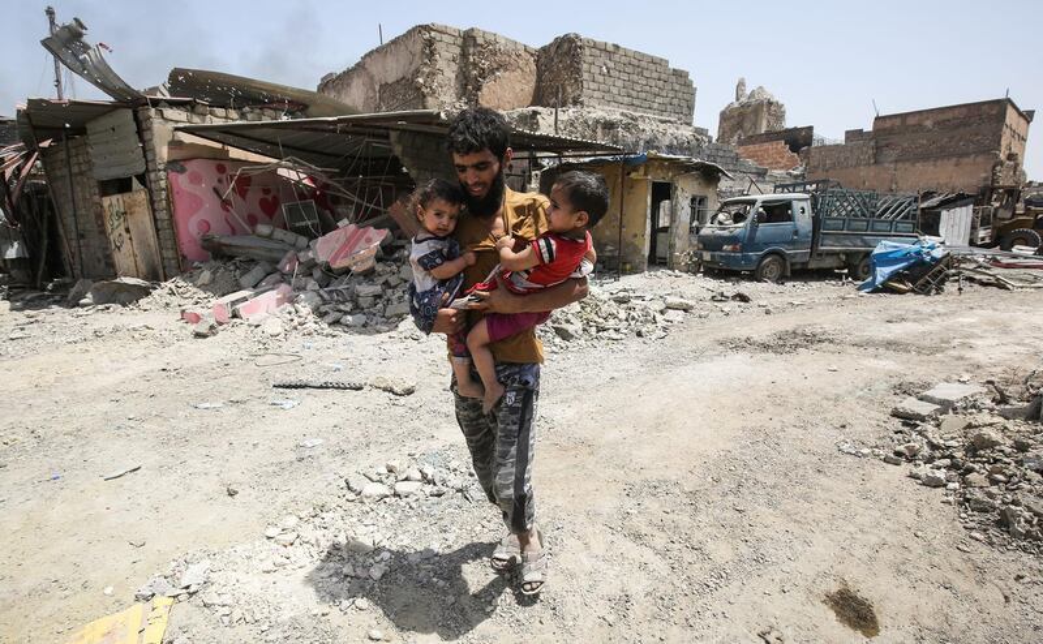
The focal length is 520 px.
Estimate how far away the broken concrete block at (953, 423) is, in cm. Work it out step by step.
Endpoints: (939, 423), (968, 423)
True size ≈ 18.0 cm
Apparent size = 968 - 939 = 29 px
Depth = focal length × true size / apparent size = 520 × 18.0 / 29 = 322.8 cm
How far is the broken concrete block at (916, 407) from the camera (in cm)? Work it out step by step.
Endpoints: (894, 406), (938, 413)
True size ≈ 31.7 cm
Apparent size = √((938 - 894)² + (413 - 406)²) = 45 px
Depth = focal length × true size / apparent size = 520 × 31.7 / 45 = 366.3 cm
